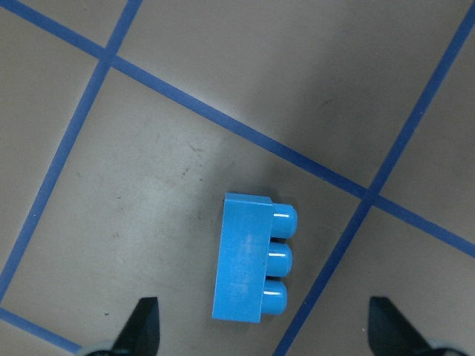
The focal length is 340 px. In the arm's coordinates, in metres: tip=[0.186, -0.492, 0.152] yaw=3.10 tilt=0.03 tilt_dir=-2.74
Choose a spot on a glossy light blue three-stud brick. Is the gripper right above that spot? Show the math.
Glossy light blue three-stud brick: pixel (249, 259)
Going straight down, the gripper lands at: (253, 241)
Gap right in the image ≈ -0.003 m
Gap up in the image ≈ -0.014 m
Image right, in the arm's axes = (cos(yaw), sin(yaw)) = (cos(3.10), sin(3.10)) = (-0.999, 0.042)
Image up, in the arm's axes = (-sin(yaw), cos(yaw)) = (-0.042, -0.999)
Move = gap right × image right + gap up × image up = -0.003 × (-0.999, 0.042) + (-0.014) × (-0.042, -0.999) = (0.004, 0.014) m
New position = tip + move = (0.186, -0.492) + (0.004, 0.014) = (0.190, -0.478) m
Distance to move = √(0.004² + 0.014²) = 0.015 m
Lined up (within 0.02 m)? 0.015 < 0.02, so yes
